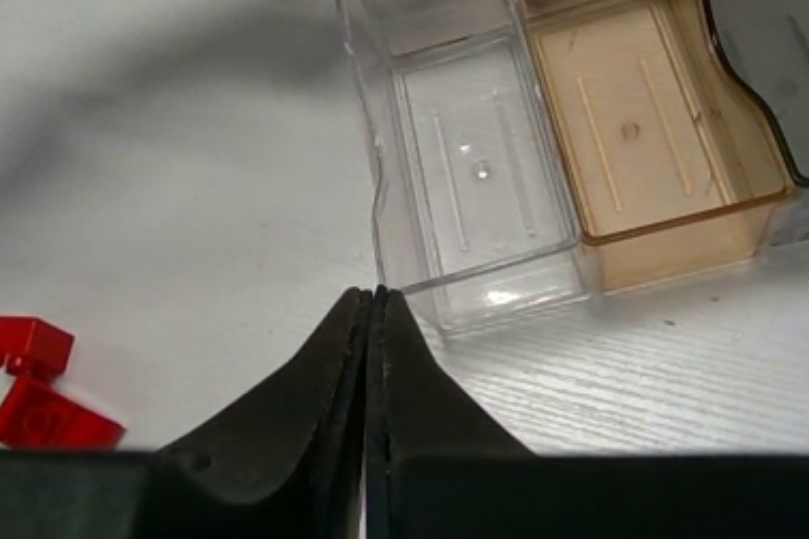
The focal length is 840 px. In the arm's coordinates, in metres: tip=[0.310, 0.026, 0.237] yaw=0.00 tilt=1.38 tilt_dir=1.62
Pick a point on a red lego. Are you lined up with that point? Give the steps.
Red lego: pixel (26, 345)
Spot straight below the gripper: (521, 510)
Gap right in the picture ~ -0.227 m
Gap up in the picture ~ 0.075 m
Picture right, in the arm's axes = (cos(yaw), sin(yaw)) = (cos(0.00), sin(0.00)) = (1.000, 0.000)
Picture up, in the arm's axes = (-sin(yaw), cos(yaw)) = (0.000, 1.000)
Move = gap right * picture right + gap up * picture up = -0.227 * (1.000, 0.000) + 0.075 * (0.000, 1.000) = (-0.227, 0.075) m
New position = tip + move = (0.310, 0.026) + (-0.227, 0.075) = (0.083, 0.101) m
Distance to move = sqrt((-0.227)**2 + 0.075**2) = 0.239 m
Lined up (within 0.02 m)? 0.239 >= 0.02, so no
